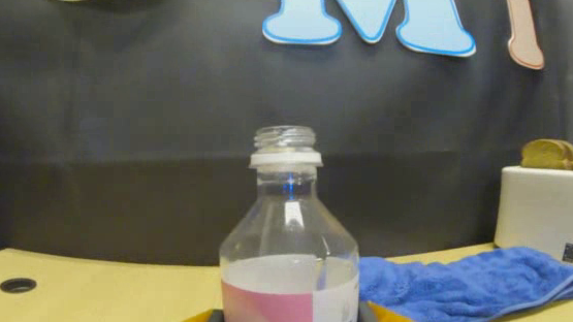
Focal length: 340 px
The surface at (x=196, y=157) is at a depth of 46.0 centimetres.
The camera sees the surface at (x=34, y=244) at a depth of 43.0 centimetres.
The image puts the surface at (x=182, y=286) at a depth of 39.5 centimetres.
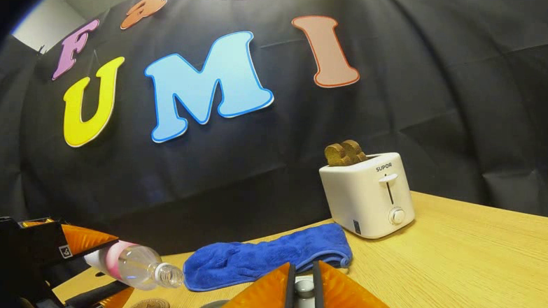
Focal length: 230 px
The teapot lid @ (x=304, y=302) is at a depth of 9.4 centimetres.
The camera sees the surface at (x=239, y=149) at a depth of 59.1 centimetres.
The image puts the surface at (x=276, y=127) at a depth of 60.4 centimetres.
